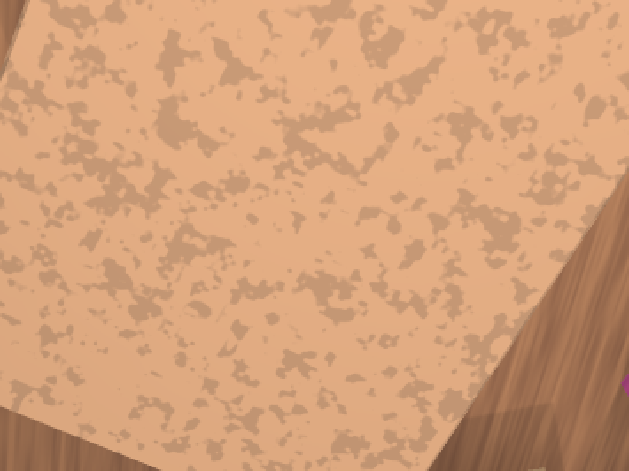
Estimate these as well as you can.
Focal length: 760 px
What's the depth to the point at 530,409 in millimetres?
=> 228
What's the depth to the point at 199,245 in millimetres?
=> 119
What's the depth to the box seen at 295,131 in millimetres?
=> 111
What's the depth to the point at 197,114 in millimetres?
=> 110
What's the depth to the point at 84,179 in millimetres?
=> 115
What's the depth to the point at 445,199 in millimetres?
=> 115
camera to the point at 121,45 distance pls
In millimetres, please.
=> 106
